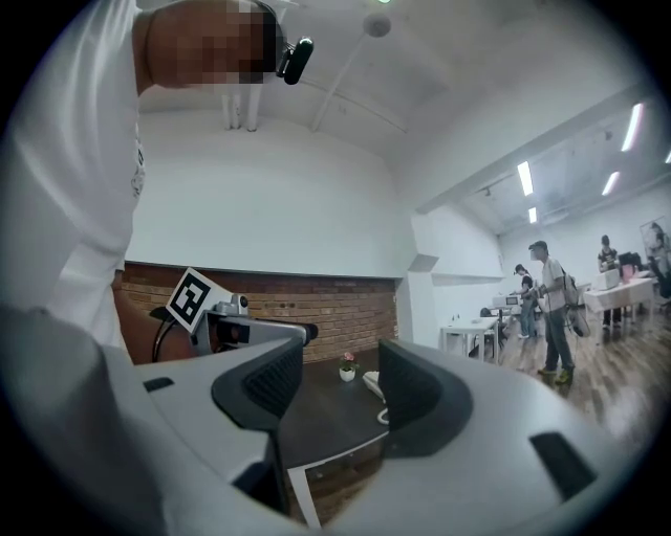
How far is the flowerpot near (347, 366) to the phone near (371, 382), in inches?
7.5 inches
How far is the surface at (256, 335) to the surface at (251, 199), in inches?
46.7 inches
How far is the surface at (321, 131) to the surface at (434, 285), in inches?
95.4 inches
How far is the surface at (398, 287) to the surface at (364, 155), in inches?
64.8 inches
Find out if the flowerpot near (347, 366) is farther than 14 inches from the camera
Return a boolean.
True
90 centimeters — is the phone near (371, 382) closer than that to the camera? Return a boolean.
True
